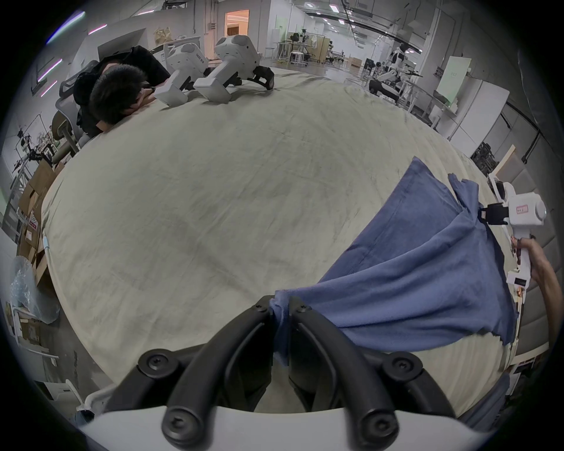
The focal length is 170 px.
[request] Straight-line distance, point x=287, y=81 to point x=301, y=154? Answer in m.
[reply] 0.511
[request] What depth does the camera see point x=287, y=81 at? Answer in m.
[reply] 0.474
[request] Is it point x=252, y=297 or point x=237, y=139 that's closer to the camera?
[reply] point x=252, y=297
[request] From where this photo was taken, how far away is point x=347, y=96? Answer in m.
[reply] 0.465
[request] camera to point x=157, y=157 distance pls
Answer in m.
[reply] 0.190
[request] the depth at point x=301, y=154? Answer in m.
[reply] 0.222
[request] How far off is point x=199, y=200 from whoever took this picture? Answer in m.
[reply] 0.161
[request] Kindly provide the distance between point x=199, y=200 and point x=252, y=297. Answer in m.
[reply] 0.112
